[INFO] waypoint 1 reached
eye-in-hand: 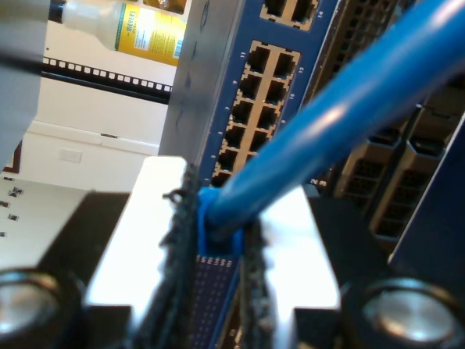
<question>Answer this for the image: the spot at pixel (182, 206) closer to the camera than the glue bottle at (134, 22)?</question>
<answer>Yep</answer>
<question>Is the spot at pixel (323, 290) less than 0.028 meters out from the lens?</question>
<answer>Nope</answer>
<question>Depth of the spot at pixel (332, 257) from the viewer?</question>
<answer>0.076 meters</answer>
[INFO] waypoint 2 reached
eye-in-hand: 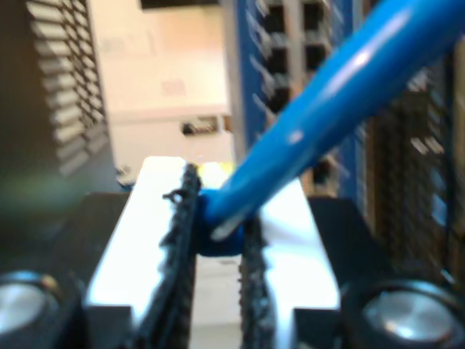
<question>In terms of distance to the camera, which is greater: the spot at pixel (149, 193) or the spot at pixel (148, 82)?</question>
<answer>The spot at pixel (148, 82)</answer>
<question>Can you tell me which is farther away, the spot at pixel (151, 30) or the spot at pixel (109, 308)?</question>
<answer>The spot at pixel (151, 30)</answer>
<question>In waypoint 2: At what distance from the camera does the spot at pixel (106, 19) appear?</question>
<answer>2.560 meters</answer>
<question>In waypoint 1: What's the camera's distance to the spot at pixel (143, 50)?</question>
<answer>0.703 meters</answer>
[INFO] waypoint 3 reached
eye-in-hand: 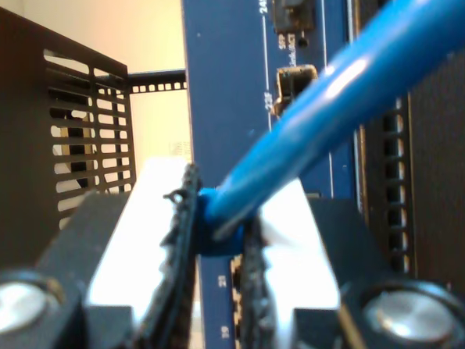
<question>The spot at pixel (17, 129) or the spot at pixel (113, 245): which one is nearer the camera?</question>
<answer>The spot at pixel (113, 245)</answer>
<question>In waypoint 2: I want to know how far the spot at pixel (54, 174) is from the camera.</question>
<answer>0.407 meters</answer>
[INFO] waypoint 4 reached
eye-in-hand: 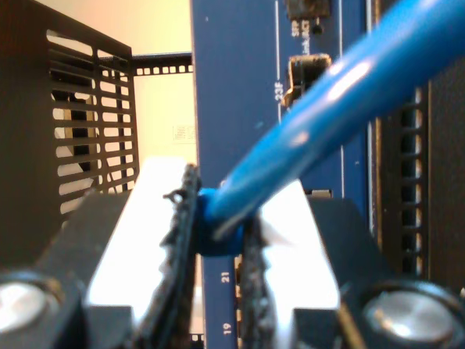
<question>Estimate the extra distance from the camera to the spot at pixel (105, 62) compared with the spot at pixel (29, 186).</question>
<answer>0.163 meters</answer>
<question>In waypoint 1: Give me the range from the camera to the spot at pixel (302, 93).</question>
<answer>0.250 meters</answer>
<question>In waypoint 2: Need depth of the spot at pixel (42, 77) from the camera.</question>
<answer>0.413 meters</answer>
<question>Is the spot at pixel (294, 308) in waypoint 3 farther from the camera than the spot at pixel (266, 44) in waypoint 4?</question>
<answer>Nope</answer>
